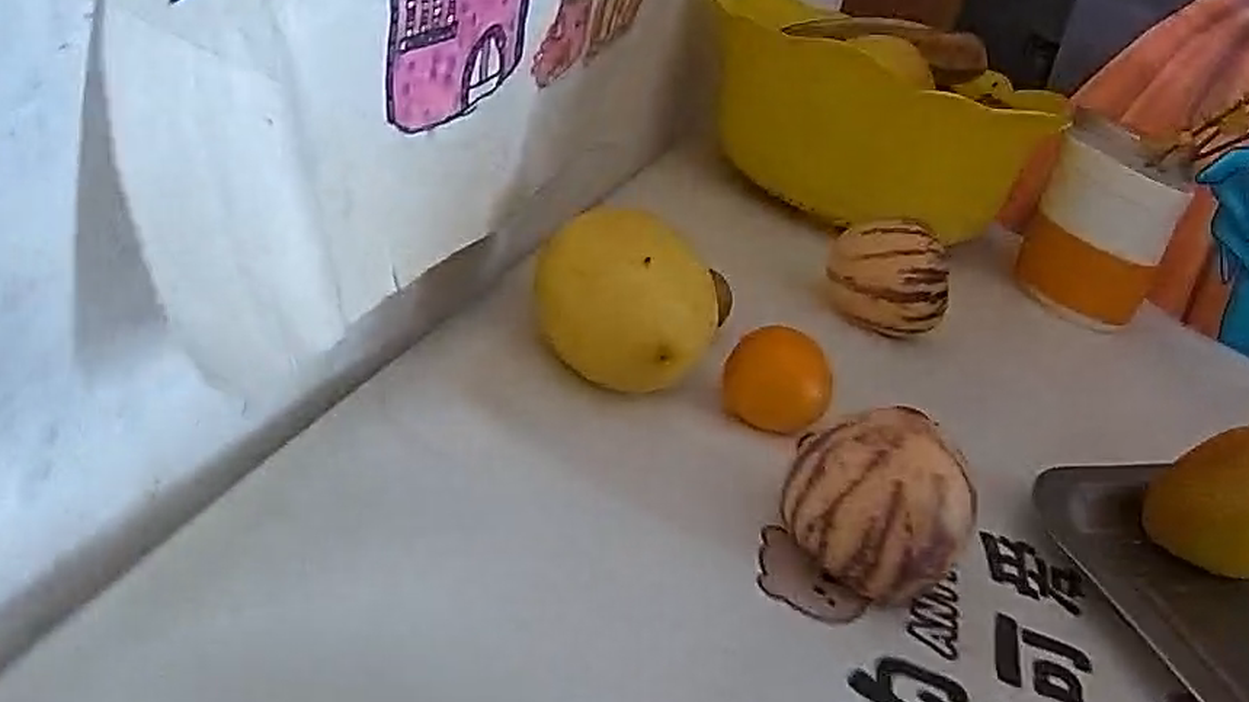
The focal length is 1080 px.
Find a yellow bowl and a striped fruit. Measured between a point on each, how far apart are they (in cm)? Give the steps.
Yellow bowl: pixel (825, 125), depth ≈ 49.0 cm
Striped fruit: pixel (880, 493), depth ≈ 25.6 cm
Offset in the image plane ≈ 18.6 cm
Depth offset = 49.0 - 25.6 = 23.4 cm
Straight-line distance = sqrt(offset in the image plane^2 + depth offset^2) = sqrt(18.6^2 + 23.4^2) = 29.9 cm
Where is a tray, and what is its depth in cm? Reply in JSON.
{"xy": [1243, 644], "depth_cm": 29.7}
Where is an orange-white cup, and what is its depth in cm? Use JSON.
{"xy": [1107, 217], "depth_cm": 49.5}
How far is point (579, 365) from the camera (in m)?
0.33
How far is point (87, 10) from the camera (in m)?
0.15
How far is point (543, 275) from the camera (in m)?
0.33
